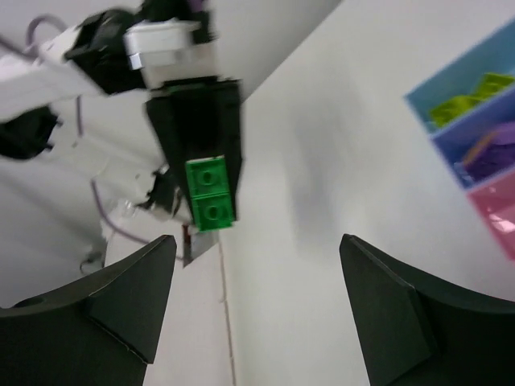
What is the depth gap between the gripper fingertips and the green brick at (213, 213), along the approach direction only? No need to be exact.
10 cm.
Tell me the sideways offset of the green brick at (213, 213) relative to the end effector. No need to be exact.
4 cm left.
